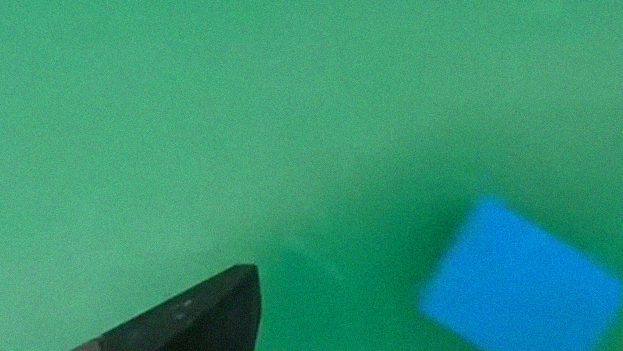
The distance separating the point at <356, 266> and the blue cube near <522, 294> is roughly 0.052 meters.
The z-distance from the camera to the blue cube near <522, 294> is 0.100 meters.
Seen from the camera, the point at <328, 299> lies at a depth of 0.145 meters.
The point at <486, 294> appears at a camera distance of 0.101 meters.
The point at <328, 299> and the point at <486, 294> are 0.052 meters apart.
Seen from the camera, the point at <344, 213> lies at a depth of 0.145 meters.
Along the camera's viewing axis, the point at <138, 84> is 0.153 meters out.
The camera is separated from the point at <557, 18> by 0.140 meters.
